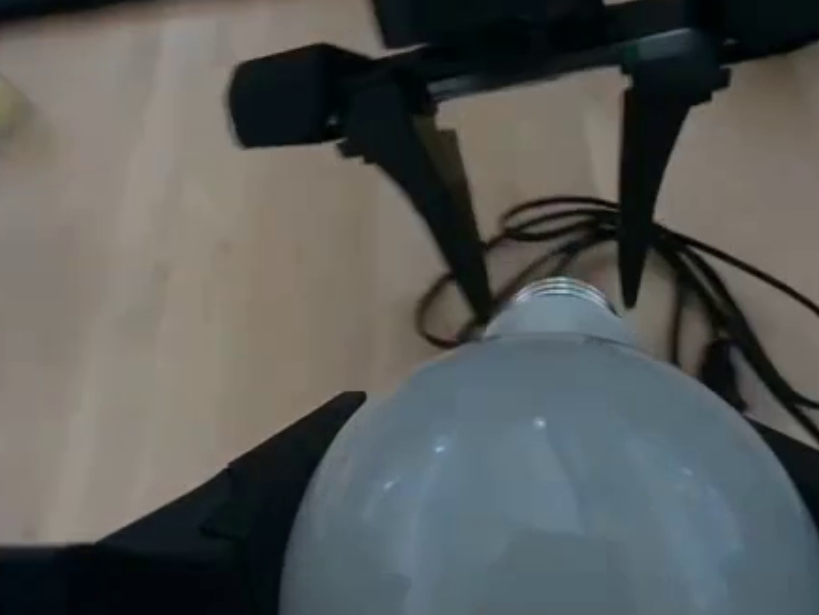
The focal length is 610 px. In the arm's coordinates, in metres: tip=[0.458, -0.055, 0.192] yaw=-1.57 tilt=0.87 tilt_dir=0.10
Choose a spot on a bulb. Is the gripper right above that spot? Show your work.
Bulb: at (401, 497)
Spot straight below the gripper: (517, 420)
Gap right in the picture ≈ -0.012 m
Gap up in the picture ≈ -0.022 m
Picture right, in the arm's axes = (cos(yaw), sin(yaw)) = (cos(-1.57), sin(-1.57)) = (0.001, -1.000)
Picture up, in the arm's axes = (-sin(yaw), cos(yaw)) = (1.000, 0.001)
Move = gap right × picture right + gap up × picture up = -0.012 × (0.001, -1.000) + (-0.022) × (1.000, 0.001) = (-0.022, 0.012) m
New position = tip + move = (0.458, -0.055) + (-0.022, 0.012) = (0.436, -0.043) m
Distance to move = √((-0.022)² + 0.012²) = 0.025 m
Lined up (within 0.02 m)? 0.025 ≥ 0.02, so no
